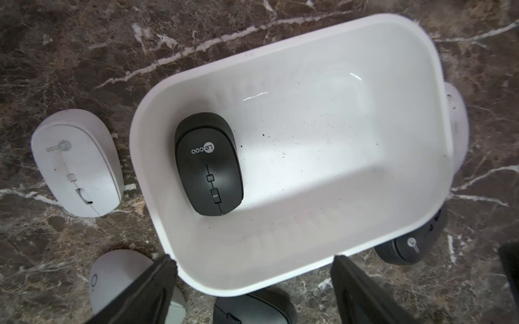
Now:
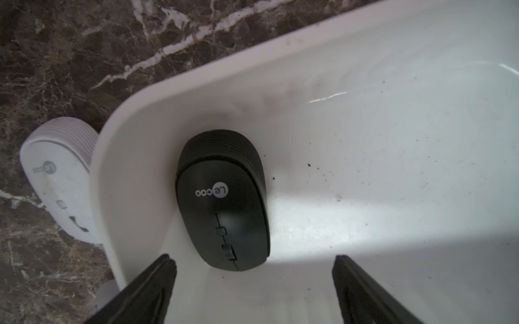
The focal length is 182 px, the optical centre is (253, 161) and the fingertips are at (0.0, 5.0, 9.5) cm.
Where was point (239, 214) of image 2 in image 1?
[222, 165]
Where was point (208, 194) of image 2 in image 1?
[200, 151]
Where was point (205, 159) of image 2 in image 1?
[197, 128]
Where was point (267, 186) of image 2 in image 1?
[238, 150]
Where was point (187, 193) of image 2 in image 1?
[185, 153]
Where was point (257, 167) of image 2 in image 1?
[231, 135]
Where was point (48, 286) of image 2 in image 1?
[28, 281]
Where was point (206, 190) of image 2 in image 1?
[199, 148]
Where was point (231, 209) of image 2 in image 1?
[216, 161]
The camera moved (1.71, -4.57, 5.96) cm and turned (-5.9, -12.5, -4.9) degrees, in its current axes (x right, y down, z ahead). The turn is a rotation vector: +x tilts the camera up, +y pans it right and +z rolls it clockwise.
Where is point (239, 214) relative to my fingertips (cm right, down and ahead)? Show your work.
In image 1: (222, 165)
Lens distortion: small
Without the rotation = (222, 165) rotated by (5.9, 12.5, 4.9) degrees = (263, 145)
Shift in y = 145 − 214 = -69 px
Pixels from centre = 145 − 161 = -16 px
Depth = (focal length × move down − pixels from centre × move ahead) / shift = (182 × (-4.57) − (-16) × 5.96) / (-69) = (-831.74 − (-95.36)) / (-69) = -736.38 / (-69) = 10.7 cm
Right of the camera = (x − centre x) × depth / focal length = (239 − 253) × 10.7 / 182 = -0.8 cm
Down from the camera = (y − centre y) × depth / focal length = (214 − 161) × 10.7 / 182 = 3.1 cm
Offset = (right, down, depth) − fingertips = (-0.8, 3.1, 10.7) − (0.0, 5.0, 9.5) = (-0.8, -1.9, 1.2) cm
If I closed now, would that point be between the fingertips? no
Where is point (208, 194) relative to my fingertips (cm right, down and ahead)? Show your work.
In image 1: (200, 151)
Lens distortion: small
Without the rotation = (200, 151) rotated by (5.9, 12.5, 4.9) degrees = (243, 130)
Shift in y = 130 − 194 = -64 px
Pixels from centre = 130 − 161 = -31 px
Depth = (focal length × move down − pixels from centre × move ahead) / shift = (182 × (-4.57) − (-31) × 5.96) / (-64) = (-831.74 − (-184.76)) / (-64) = -646.98 / (-64) = 10.1 cm
Right of the camera = (x − centre x) × depth / focal length = (208 − 253) × 10.1 / 182 = -2.5 cm
Down from the camera = (y − centre y) × depth / focal length = (194 − 161) × 10.1 / 182 = 1.8 cm
Offset = (right, down, depth) − fingertips = (-2.5, 1.8, 10.1) − (0.0, 5.0, 9.5) = (-2.5, -3.2, 0.6) cm
If I closed now, would that point be between the fingertips? no
